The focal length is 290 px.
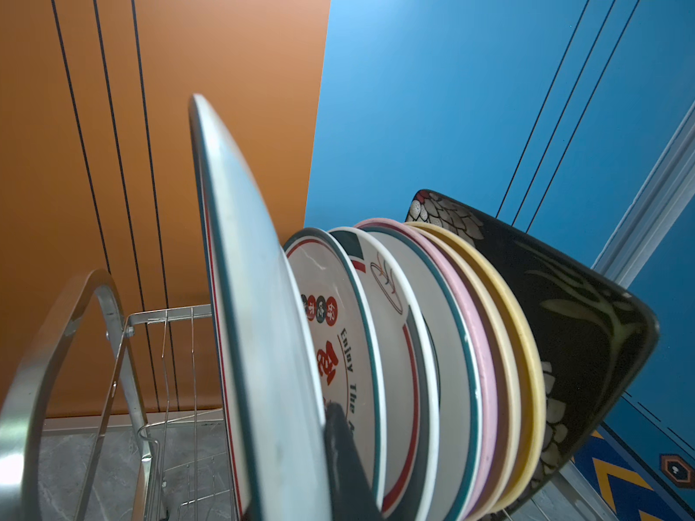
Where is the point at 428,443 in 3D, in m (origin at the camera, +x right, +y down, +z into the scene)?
(0.034, 0.074, 0.133)

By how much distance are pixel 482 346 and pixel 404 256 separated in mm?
63

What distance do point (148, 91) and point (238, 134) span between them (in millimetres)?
105

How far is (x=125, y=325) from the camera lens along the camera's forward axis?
23.9cm

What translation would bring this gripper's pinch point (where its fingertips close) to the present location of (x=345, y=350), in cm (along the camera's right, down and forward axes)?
(1.1, 0.2, 8.3)

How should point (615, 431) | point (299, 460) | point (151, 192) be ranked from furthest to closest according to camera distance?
point (615, 431)
point (151, 192)
point (299, 460)

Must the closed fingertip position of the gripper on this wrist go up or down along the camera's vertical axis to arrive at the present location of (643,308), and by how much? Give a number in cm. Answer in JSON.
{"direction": "up", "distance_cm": 2.7}

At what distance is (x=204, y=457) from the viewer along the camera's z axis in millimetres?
470

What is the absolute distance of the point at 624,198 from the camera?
0.571 metres

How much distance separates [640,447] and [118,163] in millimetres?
937

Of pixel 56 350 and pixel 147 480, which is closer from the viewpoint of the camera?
pixel 56 350

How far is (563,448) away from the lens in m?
0.192

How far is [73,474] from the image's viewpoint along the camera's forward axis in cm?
40.4

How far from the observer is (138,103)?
0.304m

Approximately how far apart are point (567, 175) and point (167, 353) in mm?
723

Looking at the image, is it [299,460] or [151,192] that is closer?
[299,460]

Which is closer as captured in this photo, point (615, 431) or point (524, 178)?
point (524, 178)

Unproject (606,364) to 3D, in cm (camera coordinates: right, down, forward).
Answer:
(13.7, 5.2, 17.8)

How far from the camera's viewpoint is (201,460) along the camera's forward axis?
466mm

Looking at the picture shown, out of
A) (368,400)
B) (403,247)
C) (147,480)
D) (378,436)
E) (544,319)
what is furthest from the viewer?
(147,480)

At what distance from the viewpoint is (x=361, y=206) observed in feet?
1.456

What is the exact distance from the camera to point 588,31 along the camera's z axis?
413mm

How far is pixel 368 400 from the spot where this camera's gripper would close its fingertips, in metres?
0.064

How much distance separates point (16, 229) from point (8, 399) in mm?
367

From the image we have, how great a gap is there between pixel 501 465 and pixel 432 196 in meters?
0.192

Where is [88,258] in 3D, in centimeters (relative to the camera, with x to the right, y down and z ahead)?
(-36.3, -0.2, 36.7)

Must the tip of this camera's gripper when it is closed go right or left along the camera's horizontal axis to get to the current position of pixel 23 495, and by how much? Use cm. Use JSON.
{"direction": "left", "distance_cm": 11.6}
